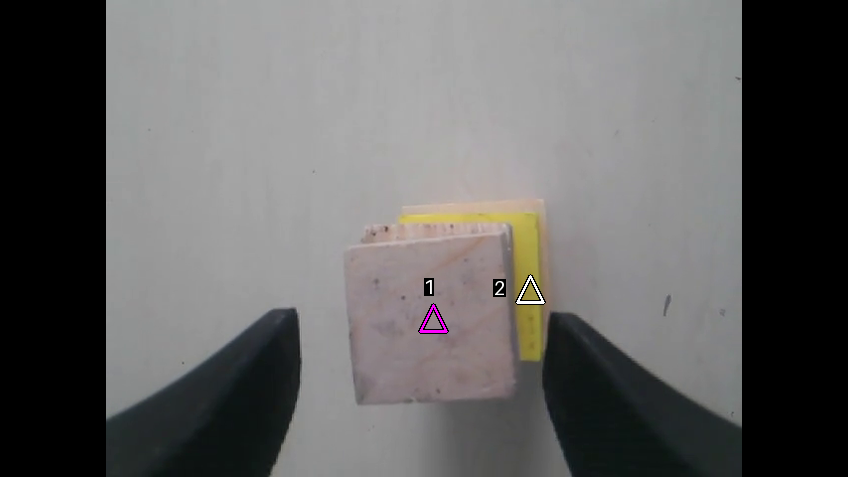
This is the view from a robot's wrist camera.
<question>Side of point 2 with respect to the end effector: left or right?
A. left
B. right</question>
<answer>B. right</answer>
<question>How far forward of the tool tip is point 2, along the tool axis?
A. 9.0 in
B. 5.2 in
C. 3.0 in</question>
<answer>C. 3.0 in</answer>
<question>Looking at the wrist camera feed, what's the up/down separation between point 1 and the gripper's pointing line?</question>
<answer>up: 0.3 in</answer>
